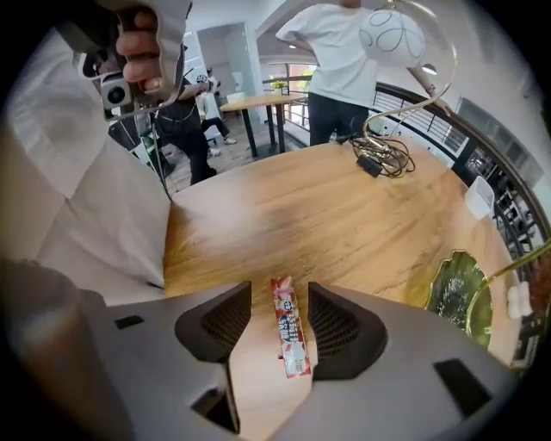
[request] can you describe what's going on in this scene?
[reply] a gripper is held over a wooden table with a small packet between its jaws. there's also a green dish with a gold rim, a lamp with a coiled cable and a white container on the table. a person in a white t-shirt stands on the far side, with more people and another table behind.
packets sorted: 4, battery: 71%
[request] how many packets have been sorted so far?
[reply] 4 packets have been sorted so far.
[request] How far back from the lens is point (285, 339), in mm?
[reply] about 109 mm
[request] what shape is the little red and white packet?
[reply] a long, thin rectangle
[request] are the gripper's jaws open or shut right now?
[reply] the jaws are open, with a gap between them.
